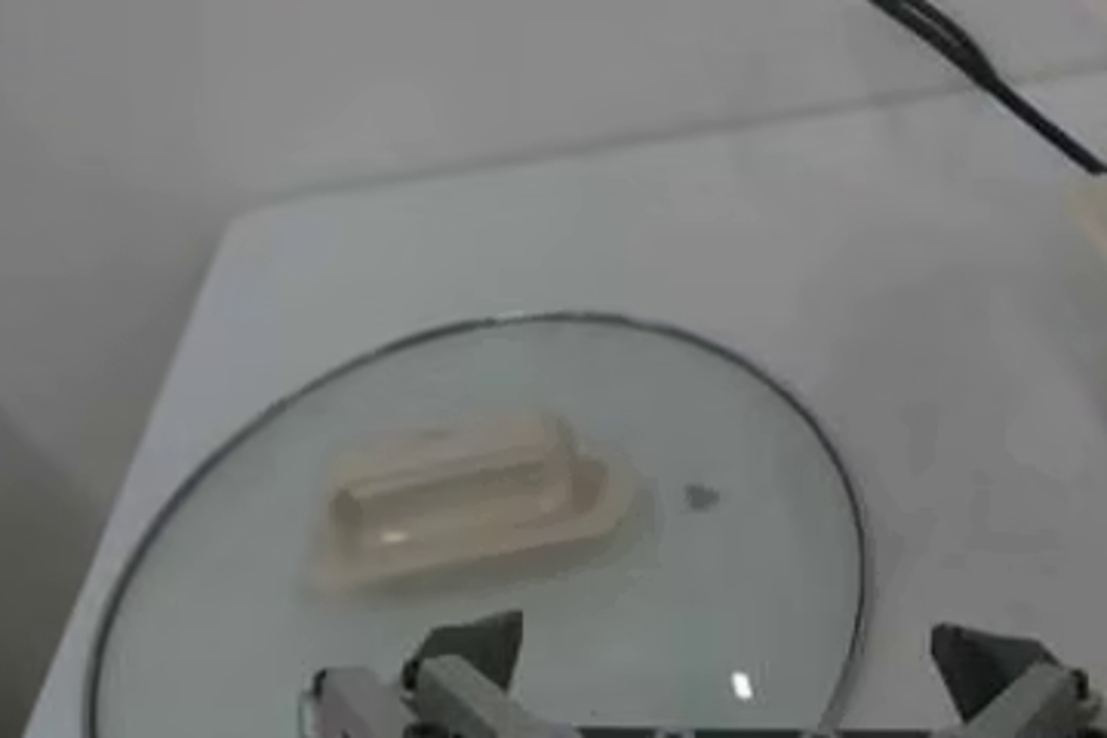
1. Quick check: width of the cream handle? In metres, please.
0.045
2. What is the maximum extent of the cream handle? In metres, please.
0.101
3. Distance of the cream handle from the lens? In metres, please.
0.337
